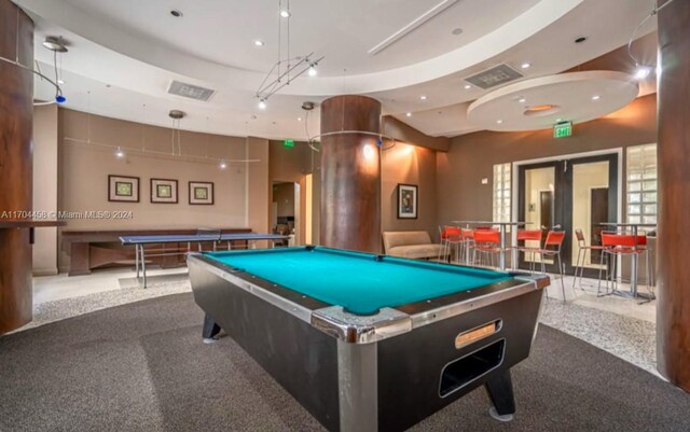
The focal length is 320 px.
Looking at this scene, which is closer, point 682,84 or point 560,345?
point 682,84

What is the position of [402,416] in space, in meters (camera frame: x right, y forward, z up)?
(0.19, 1.07, -0.67)

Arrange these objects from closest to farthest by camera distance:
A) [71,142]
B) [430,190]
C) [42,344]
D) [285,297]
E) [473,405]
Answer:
[285,297], [473,405], [42,344], [71,142], [430,190]

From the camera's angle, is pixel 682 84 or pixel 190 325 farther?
pixel 190 325

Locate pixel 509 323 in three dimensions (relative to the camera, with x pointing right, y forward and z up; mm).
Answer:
(777, 1500, -509)

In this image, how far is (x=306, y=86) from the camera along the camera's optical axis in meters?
5.29

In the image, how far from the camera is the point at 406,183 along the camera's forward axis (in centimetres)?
826

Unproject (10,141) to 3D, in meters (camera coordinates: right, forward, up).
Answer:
(-3.22, 3.05, 0.72)

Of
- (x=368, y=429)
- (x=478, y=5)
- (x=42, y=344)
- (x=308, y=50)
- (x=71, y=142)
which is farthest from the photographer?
(x=71, y=142)

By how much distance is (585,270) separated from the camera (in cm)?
634

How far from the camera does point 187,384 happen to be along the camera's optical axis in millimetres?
2162

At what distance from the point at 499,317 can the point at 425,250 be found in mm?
6465

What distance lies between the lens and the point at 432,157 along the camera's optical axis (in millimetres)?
8992

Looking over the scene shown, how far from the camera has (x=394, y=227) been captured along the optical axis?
7992 millimetres

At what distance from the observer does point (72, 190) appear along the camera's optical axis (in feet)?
20.7

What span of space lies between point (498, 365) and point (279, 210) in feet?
38.5

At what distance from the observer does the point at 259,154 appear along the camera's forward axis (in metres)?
8.50

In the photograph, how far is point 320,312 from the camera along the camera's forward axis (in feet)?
3.47

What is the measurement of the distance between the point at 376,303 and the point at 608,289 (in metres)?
5.70

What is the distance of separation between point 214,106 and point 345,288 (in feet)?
17.9

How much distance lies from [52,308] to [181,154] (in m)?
4.56

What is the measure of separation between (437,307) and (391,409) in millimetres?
368
